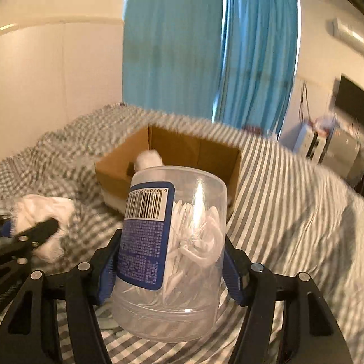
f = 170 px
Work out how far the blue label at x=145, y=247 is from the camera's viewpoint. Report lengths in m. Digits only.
0.080

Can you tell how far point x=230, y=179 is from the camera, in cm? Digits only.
36.1

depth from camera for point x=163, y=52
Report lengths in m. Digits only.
0.939

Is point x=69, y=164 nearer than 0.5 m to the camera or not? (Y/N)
Y

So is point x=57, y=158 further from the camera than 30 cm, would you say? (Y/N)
Y

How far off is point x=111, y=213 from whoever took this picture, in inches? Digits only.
11.9

